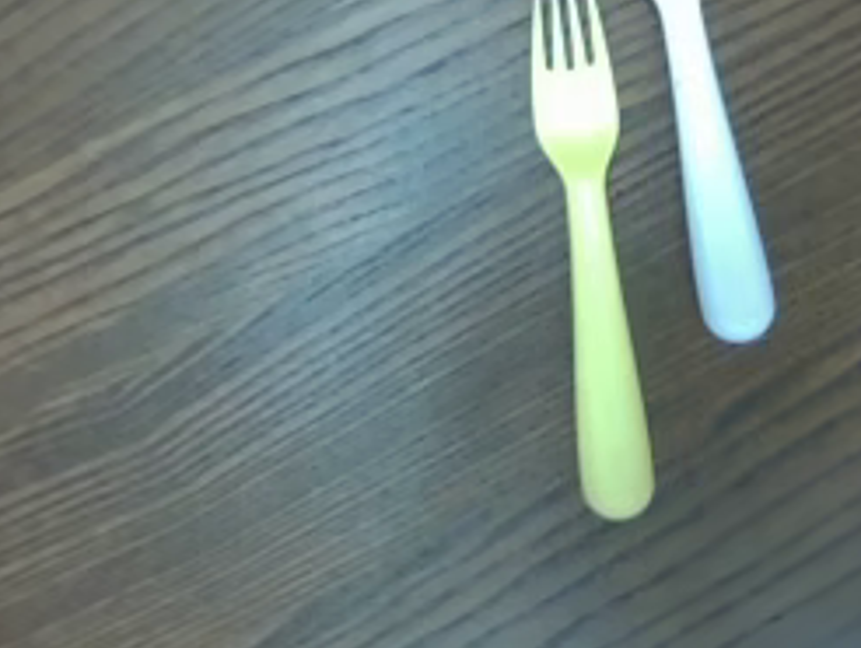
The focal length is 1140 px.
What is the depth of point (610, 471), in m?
0.347
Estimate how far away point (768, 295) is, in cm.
34.3
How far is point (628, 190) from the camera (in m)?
0.351
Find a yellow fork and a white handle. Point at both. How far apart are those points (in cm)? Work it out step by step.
Yellow fork: at (575, 92), depth ≈ 34.6 cm
White handle: at (722, 222), depth ≈ 34.2 cm
Offset across the image ≈ 5.9 cm
Depth offset = 34.6 - 34.2 = 0.4 cm
Straight-line distance = √(offset across the image² + depth offset²) = √(5.9² + 0.4²) = 5.9 cm
